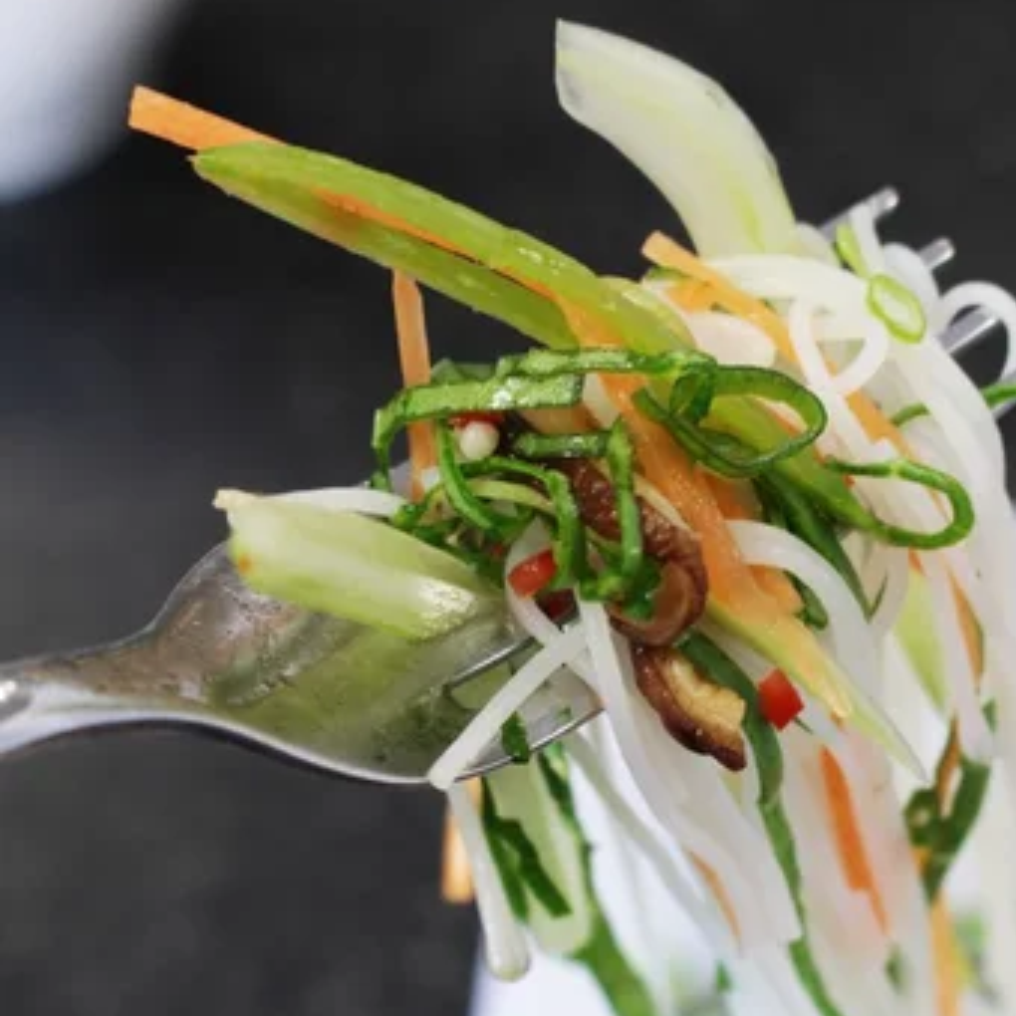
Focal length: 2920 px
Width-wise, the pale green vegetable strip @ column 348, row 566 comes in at 0.009 m.
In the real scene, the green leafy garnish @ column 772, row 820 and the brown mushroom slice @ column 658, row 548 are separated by 0.043 m, point to point.
